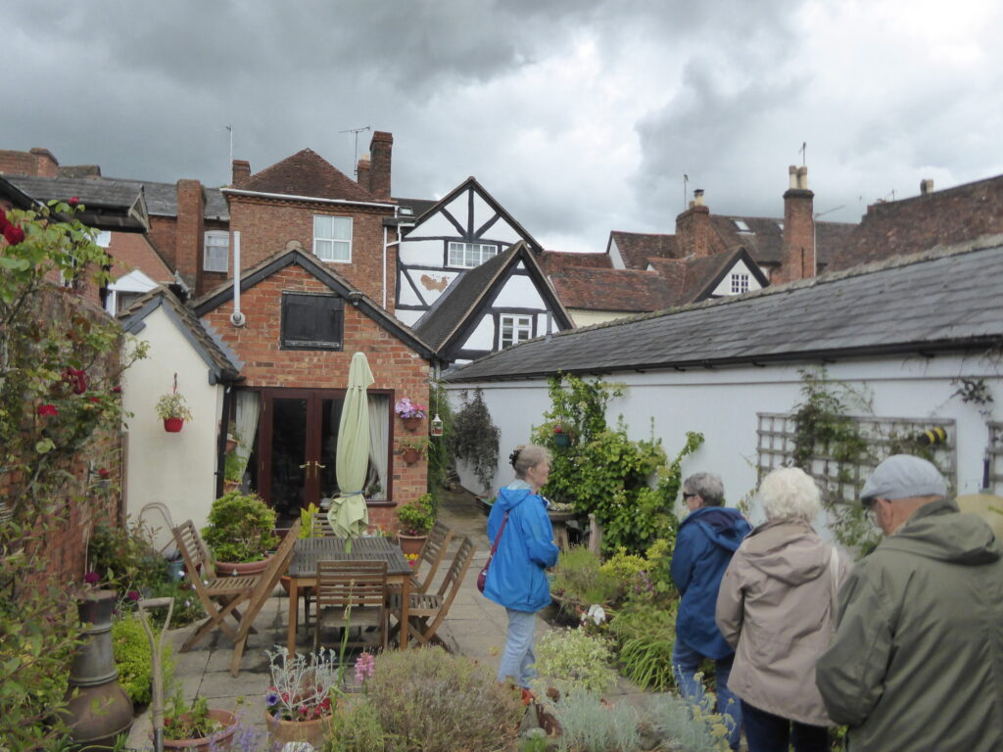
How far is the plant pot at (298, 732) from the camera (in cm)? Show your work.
Edge pixels: (266, 722), (329, 727)
True span ≈ 35.5 cm
Apparent span = sqrt((329 - 266)^2 + (727 - 722)^2) = 63 px
Focal length ≈ 720 px
Depth = focal length * true span / apparent span = 720 * 35.5 / 63 = 405.7 cm
